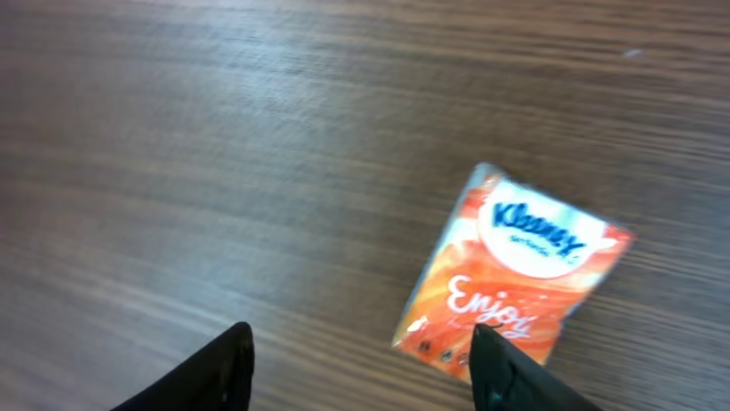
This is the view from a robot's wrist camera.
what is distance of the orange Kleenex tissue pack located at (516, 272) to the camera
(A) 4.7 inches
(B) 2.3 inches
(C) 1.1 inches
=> (A)
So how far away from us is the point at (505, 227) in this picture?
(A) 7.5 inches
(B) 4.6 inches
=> (B)
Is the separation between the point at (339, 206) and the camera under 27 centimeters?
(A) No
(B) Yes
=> (B)
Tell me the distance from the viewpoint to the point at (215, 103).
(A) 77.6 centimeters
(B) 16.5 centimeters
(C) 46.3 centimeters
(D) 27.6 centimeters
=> (B)
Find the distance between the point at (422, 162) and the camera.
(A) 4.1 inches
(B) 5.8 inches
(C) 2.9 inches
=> (B)
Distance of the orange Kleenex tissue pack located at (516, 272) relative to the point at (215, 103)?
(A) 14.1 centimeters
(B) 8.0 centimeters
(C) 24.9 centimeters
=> (A)
